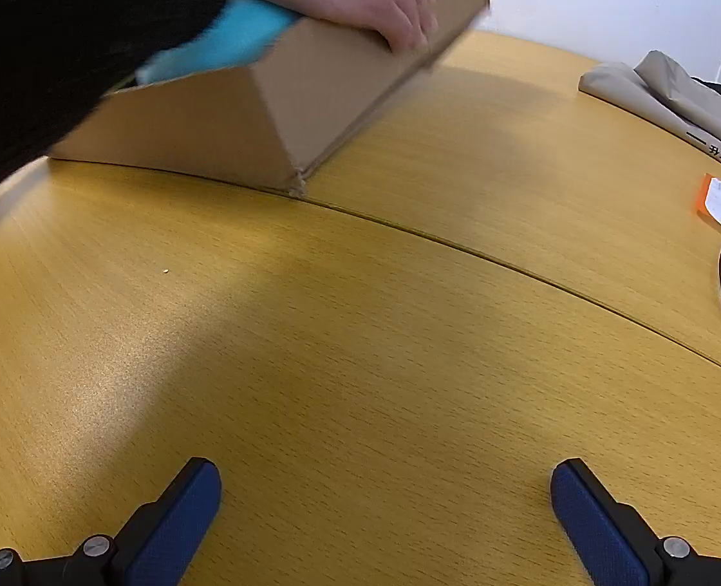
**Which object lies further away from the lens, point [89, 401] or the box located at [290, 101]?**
box located at [290, 101]

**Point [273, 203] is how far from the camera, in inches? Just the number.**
8.1

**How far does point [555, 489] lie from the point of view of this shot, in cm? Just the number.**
9.4

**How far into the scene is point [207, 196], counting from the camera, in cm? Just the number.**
21.9

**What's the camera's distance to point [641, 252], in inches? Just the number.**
6.8

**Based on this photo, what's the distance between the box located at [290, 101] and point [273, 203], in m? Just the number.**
0.060

